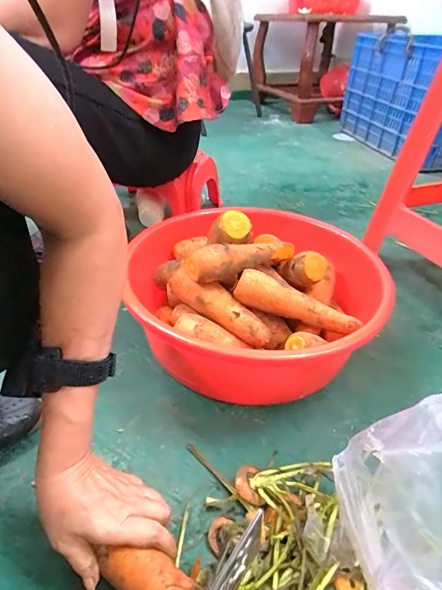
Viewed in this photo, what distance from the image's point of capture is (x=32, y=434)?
447mm

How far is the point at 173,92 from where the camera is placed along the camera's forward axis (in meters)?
0.67

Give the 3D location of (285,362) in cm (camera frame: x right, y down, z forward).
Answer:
(6.9, 7.2, 39.4)

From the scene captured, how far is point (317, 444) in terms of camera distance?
0.46 m

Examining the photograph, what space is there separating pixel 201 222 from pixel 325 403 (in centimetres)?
38.3

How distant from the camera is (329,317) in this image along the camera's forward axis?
480mm

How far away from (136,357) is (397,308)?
47.1 centimetres

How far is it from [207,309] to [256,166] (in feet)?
3.10

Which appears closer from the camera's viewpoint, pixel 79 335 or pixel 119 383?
pixel 79 335

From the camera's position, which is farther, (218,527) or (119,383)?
(119,383)

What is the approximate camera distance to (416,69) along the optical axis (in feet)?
4.07

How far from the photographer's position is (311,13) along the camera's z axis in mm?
1709

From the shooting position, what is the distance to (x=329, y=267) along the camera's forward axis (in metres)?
0.59

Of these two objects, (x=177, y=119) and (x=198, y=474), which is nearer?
(x=198, y=474)

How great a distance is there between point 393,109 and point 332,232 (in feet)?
3.33

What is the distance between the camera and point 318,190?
1.13 metres

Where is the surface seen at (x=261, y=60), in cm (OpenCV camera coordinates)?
(24.6, -142.6, 225.5)

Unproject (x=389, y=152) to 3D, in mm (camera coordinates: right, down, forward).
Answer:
(630, -532, 1384)

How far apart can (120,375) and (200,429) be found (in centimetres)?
14.5

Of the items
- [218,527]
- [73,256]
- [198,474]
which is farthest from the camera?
[198,474]

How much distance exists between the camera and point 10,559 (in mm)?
352

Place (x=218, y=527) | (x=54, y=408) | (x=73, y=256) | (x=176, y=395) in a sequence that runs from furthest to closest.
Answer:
(x=176, y=395), (x=218, y=527), (x=54, y=408), (x=73, y=256)

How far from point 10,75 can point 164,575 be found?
0.37m
